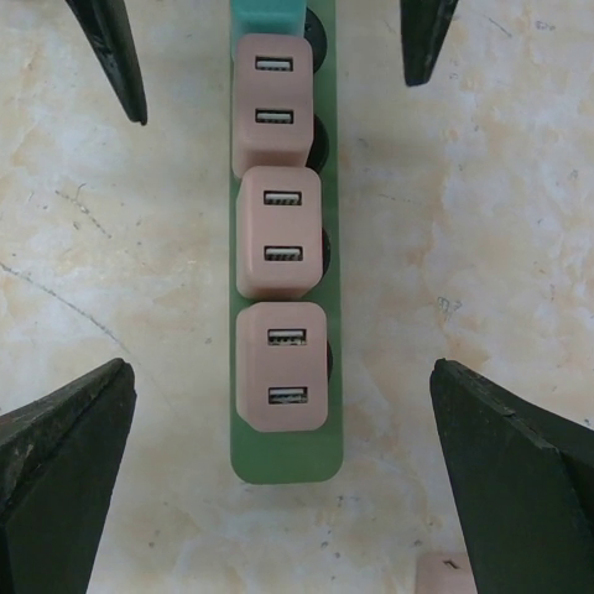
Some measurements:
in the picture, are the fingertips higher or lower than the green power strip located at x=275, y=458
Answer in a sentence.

The fingertips are higher in the picture.

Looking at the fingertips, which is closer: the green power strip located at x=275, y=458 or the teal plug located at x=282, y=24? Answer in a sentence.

Of the green power strip located at x=275, y=458 and the teal plug located at x=282, y=24, the one with less distance to the fingertips is the green power strip.

